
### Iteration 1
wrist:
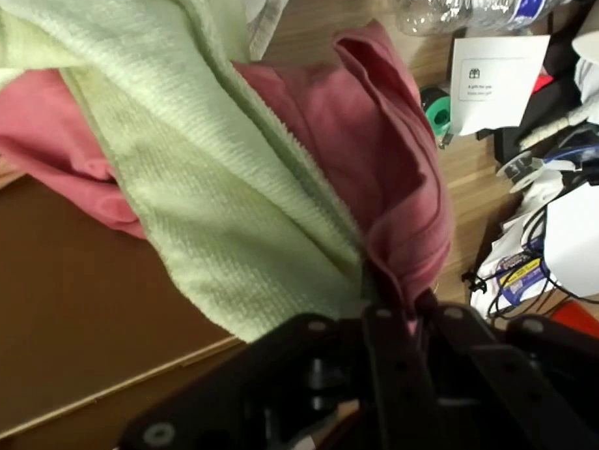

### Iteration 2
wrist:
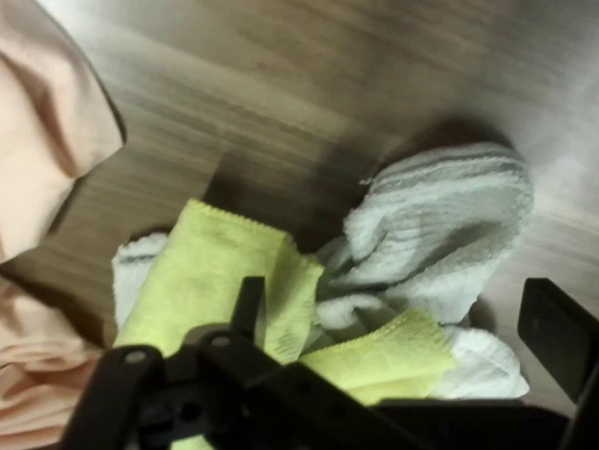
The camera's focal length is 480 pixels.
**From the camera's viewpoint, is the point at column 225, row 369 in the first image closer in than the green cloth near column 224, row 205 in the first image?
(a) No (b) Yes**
(b)

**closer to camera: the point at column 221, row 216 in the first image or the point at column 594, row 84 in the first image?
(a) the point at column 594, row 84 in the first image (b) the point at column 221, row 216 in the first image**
(b)

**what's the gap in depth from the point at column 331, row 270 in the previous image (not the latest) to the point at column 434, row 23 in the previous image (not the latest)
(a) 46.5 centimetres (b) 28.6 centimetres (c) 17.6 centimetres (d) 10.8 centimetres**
(b)

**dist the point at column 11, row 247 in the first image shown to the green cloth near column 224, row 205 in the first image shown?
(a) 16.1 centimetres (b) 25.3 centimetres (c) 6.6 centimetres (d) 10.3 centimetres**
(b)

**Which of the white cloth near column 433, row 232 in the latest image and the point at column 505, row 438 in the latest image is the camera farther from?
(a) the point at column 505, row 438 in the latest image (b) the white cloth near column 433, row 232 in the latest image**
(b)

